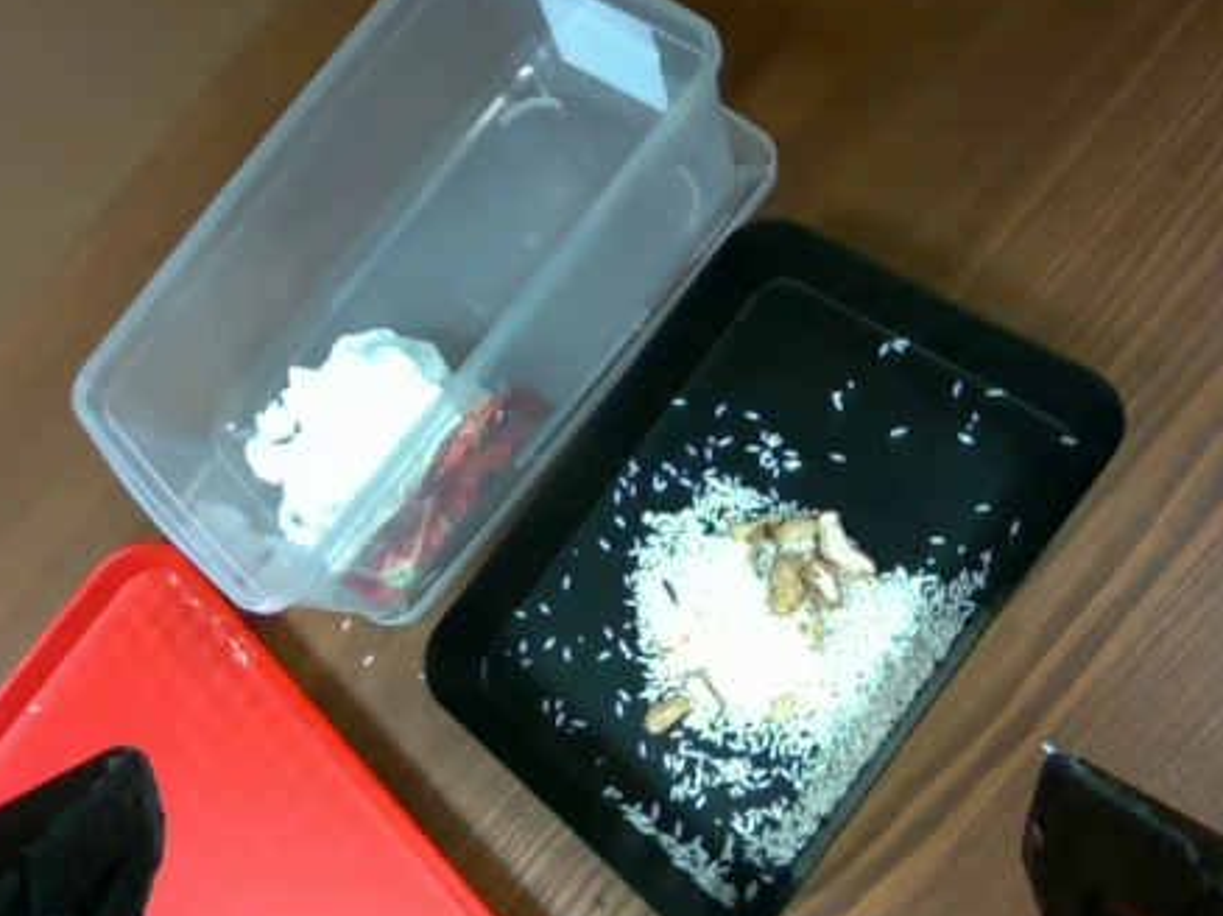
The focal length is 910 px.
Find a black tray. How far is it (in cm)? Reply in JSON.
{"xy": [788, 314], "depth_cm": 43.5}
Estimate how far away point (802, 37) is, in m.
0.479
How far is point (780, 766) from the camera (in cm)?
37.8
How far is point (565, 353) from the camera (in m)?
0.415
